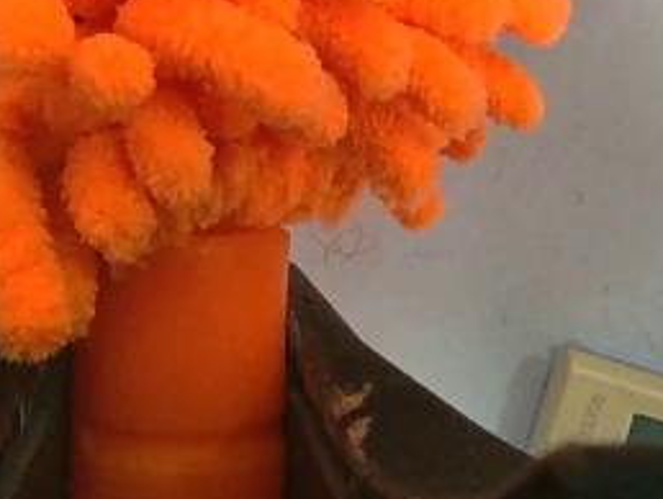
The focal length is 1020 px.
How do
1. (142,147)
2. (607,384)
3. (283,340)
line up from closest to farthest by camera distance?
(142,147) → (283,340) → (607,384)

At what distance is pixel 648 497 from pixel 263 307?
0.071 meters

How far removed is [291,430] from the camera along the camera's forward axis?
0.339 feet

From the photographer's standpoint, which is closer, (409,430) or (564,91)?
(409,430)

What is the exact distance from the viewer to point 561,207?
24.5cm

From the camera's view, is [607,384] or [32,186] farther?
[607,384]

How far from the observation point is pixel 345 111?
95 millimetres

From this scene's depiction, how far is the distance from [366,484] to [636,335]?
187mm

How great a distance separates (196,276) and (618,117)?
0.167 metres

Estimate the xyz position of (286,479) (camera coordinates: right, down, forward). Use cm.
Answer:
(-0.5, 2.3, 10.7)

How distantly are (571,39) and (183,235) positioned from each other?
0.167m

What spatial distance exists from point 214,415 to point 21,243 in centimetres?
2.9

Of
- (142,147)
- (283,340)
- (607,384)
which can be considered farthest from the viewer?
(607,384)

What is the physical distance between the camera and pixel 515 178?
0.243 meters

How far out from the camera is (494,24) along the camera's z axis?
0.104 m

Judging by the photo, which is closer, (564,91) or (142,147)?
(142,147)

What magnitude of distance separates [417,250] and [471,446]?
158 millimetres

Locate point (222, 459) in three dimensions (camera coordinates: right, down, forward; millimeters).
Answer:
(-11, 21, 104)

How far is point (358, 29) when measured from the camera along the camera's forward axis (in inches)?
3.78

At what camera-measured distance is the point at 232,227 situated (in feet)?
0.334

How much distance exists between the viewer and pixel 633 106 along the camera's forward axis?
245mm

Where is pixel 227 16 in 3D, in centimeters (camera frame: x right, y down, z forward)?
(-0.9, -2.0, 8.6)

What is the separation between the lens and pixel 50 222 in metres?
0.091
